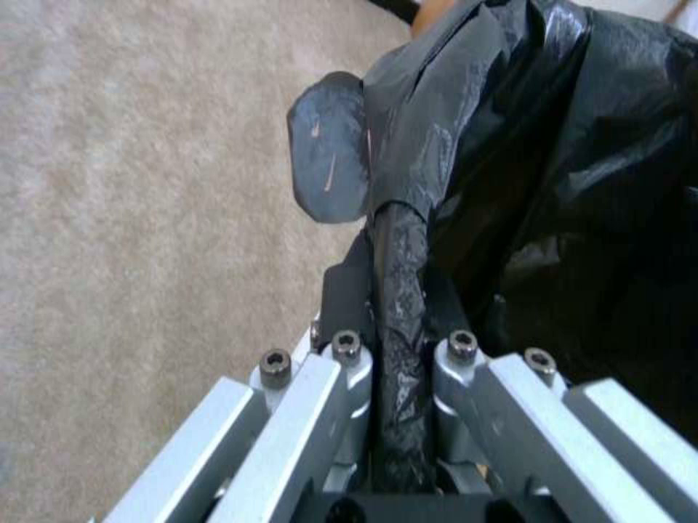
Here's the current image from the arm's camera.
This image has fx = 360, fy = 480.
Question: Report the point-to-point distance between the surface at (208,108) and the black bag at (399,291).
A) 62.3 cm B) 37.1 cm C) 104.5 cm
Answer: A

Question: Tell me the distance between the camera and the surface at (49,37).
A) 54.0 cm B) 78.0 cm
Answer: A

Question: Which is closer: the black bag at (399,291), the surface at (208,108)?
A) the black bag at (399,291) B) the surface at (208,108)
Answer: A

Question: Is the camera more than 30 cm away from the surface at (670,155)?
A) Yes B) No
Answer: B

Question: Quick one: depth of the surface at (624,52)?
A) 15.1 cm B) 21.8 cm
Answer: A

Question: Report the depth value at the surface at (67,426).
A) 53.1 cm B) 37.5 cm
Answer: B

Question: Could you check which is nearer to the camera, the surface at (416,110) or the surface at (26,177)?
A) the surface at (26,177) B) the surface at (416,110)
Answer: B

